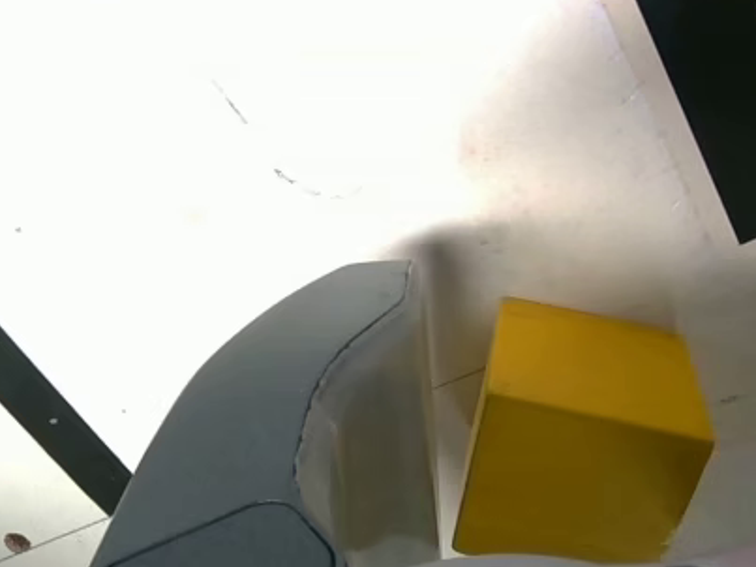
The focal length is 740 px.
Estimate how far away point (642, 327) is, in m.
0.16
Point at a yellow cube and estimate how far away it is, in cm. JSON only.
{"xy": [589, 429], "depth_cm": 12.5}
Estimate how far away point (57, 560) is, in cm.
23.5
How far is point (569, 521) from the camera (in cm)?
13.3
